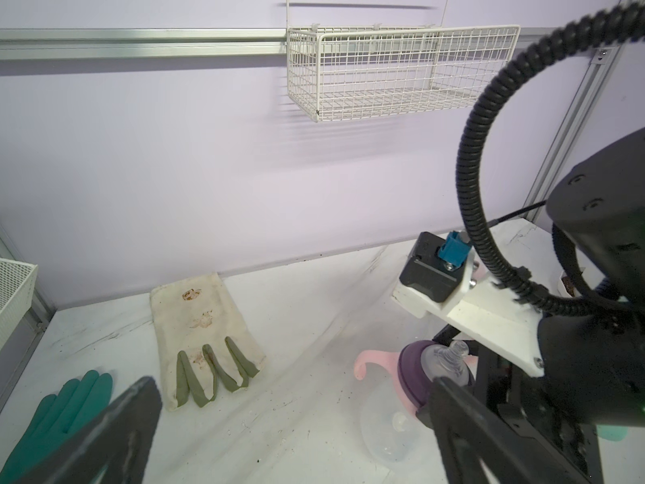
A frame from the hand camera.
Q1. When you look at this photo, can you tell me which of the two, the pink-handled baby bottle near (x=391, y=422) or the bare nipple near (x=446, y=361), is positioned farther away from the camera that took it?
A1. The pink-handled baby bottle is further.

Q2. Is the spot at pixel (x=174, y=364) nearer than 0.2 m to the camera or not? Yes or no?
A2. No.

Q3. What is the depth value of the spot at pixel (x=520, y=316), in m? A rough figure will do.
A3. Approximately 0.19 m.

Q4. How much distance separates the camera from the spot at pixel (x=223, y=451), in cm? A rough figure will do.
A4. Around 32 cm.

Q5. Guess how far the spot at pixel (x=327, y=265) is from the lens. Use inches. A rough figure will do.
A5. Depth: 24 in.

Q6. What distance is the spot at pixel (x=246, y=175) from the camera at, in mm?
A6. I'd estimate 499 mm.

